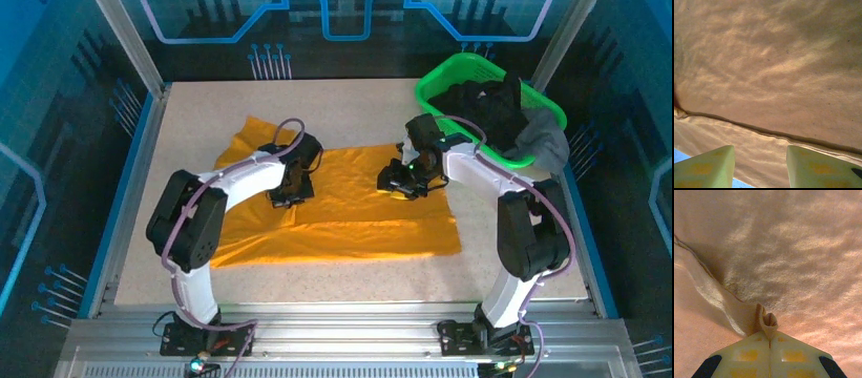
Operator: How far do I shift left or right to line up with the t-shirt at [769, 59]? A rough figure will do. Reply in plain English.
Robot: The lateral move that lines the hand up with the t-shirt at [769, 59] is 1 cm to the right.
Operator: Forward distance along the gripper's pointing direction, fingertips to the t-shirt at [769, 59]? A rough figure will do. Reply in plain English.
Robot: The approach-axis offset between the TCP and the t-shirt at [769, 59] is 9 cm.
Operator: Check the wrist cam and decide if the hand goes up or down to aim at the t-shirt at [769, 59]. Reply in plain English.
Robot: Aiming the end effector at the t-shirt at [769, 59] requires, in the camera image, a move up.
